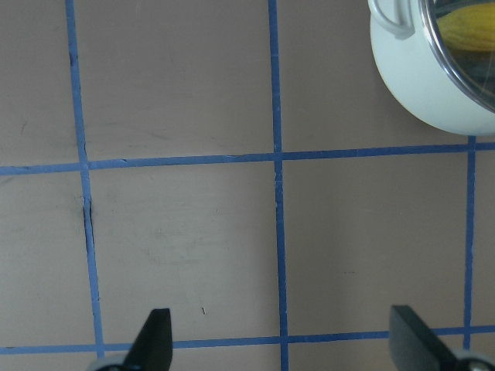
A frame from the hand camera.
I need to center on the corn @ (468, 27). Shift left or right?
Pretty sure it's right.
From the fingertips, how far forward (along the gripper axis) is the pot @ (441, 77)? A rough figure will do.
About 17 centimetres, forward only.
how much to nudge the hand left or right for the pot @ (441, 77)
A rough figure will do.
16 centimetres right to line up with the pot @ (441, 77).
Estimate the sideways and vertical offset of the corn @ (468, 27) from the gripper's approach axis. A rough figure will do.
The in-plane displacement from the gripper axis to the corn @ (468, 27) amounts to 20 centimetres right and 19 centimetres up.
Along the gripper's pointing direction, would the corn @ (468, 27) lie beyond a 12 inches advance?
Nope.
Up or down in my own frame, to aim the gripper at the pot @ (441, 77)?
In the gripper frame, the vertical direction toward the pot @ (441, 77) is up.
